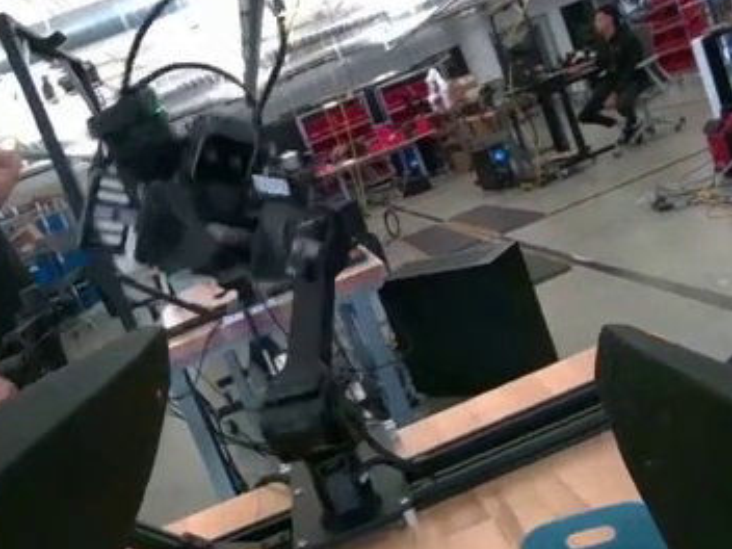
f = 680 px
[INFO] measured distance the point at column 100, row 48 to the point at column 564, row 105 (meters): 3.63
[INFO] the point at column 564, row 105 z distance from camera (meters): 5.52
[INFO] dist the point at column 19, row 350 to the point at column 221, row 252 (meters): 1.55
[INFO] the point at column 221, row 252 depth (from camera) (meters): 0.46
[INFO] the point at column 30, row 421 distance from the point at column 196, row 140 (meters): 0.46
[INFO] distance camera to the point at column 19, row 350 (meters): 1.76
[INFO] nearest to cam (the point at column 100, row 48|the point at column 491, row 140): point at column 100, row 48
